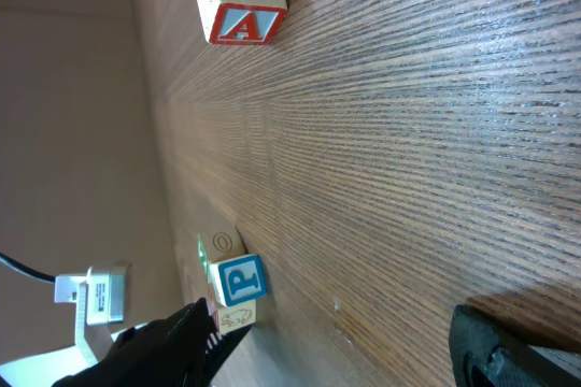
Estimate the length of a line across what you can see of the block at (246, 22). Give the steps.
True span ≈ 3.4 cm
Endpoints: (201, 22), (281, 22)
Span in the image = 281 - 201 = 80 px
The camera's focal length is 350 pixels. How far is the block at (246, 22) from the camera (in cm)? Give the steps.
Distance = focal length × true span / span in the image = 350 × 3.4 / 80 = 14.9 cm
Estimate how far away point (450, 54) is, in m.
0.083
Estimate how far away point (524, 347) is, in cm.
6.8
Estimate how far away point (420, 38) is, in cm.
8.9
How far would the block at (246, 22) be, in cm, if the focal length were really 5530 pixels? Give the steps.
Distance = focal length × true span / span in the image = 5530 × 3.4 / 80 = 235.0 cm
